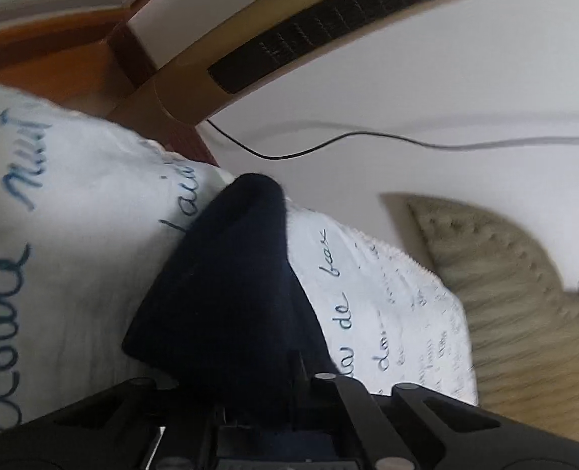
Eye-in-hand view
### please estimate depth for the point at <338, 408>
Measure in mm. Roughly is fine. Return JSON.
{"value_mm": 89}

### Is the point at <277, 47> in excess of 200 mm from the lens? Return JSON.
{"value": true}

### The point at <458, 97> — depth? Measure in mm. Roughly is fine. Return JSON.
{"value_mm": 675}

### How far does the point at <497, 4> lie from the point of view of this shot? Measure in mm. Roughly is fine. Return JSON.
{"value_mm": 539}

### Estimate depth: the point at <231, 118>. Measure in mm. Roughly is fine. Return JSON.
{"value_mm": 857}

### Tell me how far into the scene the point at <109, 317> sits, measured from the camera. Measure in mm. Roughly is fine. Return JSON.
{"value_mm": 109}

